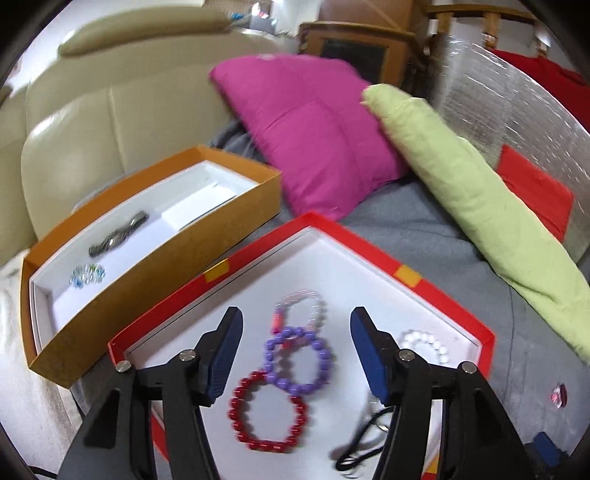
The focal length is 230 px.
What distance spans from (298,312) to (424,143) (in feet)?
1.01

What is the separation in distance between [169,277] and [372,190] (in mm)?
334

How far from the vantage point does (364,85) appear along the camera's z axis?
0.36m

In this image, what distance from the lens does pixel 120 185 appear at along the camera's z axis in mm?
254

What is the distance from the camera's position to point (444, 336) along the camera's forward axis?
186mm

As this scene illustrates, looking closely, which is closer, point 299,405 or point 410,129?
point 299,405

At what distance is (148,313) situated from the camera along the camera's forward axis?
0.16 m

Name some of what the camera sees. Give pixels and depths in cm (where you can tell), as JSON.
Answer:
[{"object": "grey watch", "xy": [118, 235], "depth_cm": 24.0}, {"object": "magenta cushion", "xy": [317, 129], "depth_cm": 29.6}, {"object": "red tray", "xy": [356, 243], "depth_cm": 24.7}, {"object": "orange box", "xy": [155, 281], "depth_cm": 18.1}, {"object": "purple bead bracelet", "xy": [299, 360]}, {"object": "black ring", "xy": [365, 443]}]

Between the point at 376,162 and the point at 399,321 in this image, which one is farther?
the point at 376,162

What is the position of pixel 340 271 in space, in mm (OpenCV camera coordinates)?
(50, 20, 241)

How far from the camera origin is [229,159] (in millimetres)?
310

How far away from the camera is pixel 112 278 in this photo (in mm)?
203

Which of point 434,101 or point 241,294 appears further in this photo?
point 434,101

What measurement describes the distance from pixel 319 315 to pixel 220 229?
13.1cm

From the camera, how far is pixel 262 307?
20.4cm

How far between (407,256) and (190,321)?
0.883 ft

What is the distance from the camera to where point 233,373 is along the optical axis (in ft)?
0.52

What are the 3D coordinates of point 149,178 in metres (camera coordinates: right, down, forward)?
(-0.227, -0.118, 0.290)
